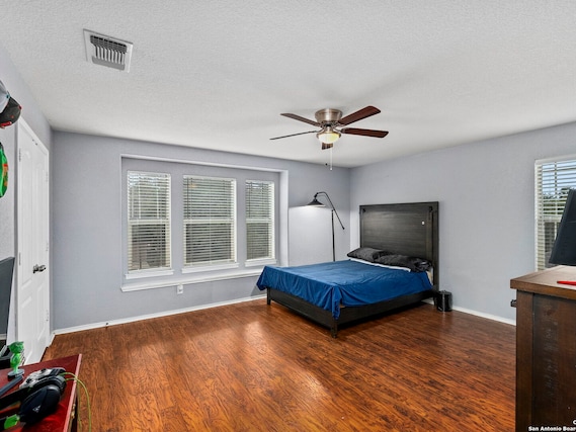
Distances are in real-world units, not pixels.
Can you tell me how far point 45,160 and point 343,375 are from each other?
369 centimetres

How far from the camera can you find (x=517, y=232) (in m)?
3.70

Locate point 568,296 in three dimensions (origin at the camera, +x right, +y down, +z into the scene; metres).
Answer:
(1.08, 0.31, 1.10)

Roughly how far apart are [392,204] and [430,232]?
35.0 inches

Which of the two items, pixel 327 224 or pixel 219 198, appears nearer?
pixel 219 198

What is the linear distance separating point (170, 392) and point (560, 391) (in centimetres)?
251

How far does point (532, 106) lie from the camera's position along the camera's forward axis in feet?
9.23

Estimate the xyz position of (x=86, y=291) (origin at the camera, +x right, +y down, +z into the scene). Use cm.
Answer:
(-258, 98, 372)

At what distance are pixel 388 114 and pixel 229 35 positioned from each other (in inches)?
76.2

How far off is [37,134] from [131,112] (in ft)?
2.72

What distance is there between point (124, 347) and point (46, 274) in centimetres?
113

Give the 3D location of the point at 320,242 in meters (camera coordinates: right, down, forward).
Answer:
(0.67, 0.54, 5.87)

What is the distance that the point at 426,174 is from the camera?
4.78 m

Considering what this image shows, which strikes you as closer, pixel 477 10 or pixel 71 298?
pixel 477 10

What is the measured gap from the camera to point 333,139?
9.99ft

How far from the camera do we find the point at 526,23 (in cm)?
162

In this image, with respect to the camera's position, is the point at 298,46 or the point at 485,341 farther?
the point at 485,341

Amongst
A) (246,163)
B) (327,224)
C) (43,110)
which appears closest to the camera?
(43,110)

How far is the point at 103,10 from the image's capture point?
5.07 feet

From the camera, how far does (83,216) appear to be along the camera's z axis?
3.71 metres

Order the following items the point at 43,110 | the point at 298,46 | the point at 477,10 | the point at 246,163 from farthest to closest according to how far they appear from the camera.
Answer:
1. the point at 246,163
2. the point at 43,110
3. the point at 298,46
4. the point at 477,10

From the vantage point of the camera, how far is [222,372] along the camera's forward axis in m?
2.66

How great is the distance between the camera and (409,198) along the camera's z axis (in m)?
5.05
